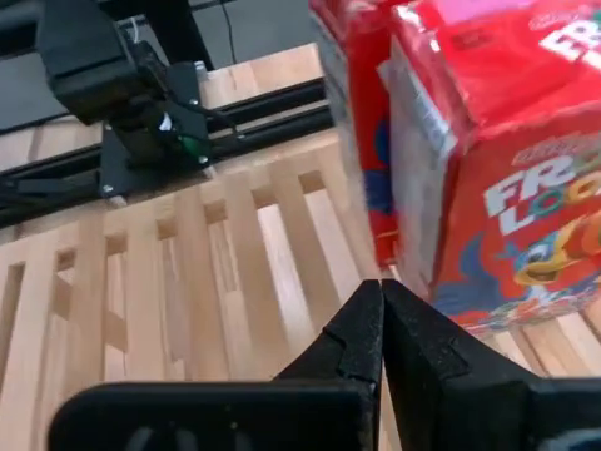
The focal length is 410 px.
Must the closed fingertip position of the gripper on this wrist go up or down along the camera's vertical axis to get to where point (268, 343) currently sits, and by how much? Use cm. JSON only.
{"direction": "down", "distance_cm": 3.2}

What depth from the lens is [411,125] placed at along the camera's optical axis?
89mm

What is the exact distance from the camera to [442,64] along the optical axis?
2.90 inches

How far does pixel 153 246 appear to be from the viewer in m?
0.22

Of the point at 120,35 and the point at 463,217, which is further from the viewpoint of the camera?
the point at 120,35

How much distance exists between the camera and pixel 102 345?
19.2 centimetres

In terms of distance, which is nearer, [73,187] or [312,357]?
[312,357]

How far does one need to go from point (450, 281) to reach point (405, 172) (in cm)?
3.2

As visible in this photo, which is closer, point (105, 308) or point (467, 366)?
point (467, 366)

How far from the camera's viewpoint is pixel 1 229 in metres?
0.49

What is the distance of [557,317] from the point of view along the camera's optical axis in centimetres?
15.5

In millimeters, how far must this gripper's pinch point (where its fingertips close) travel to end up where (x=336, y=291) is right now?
79

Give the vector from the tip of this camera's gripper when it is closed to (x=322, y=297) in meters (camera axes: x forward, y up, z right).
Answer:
(0.077, -0.014, -0.013)

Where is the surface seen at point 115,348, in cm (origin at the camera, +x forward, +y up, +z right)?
(19.0, -5.5, -8.2)

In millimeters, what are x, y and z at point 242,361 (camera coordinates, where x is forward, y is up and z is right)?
(175, -57, -24)

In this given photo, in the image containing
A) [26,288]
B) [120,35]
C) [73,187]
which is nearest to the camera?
[26,288]

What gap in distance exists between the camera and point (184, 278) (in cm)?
20.4

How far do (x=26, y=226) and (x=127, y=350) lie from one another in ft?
1.25

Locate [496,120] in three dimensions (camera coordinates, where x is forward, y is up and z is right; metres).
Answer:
(0.065, 0.018, 0.033)

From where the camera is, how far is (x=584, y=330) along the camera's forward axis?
0.15 meters

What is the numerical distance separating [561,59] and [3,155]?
2.174 feet

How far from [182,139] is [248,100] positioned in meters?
0.10

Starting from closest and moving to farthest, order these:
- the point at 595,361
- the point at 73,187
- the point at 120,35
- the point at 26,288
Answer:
the point at 595,361 → the point at 26,288 → the point at 120,35 → the point at 73,187

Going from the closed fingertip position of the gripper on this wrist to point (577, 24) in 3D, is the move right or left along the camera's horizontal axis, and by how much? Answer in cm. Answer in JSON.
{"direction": "right", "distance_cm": 2.9}

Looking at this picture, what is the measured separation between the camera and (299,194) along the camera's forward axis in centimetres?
22.2

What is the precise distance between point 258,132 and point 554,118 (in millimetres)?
443

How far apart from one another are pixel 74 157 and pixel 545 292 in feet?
1.74
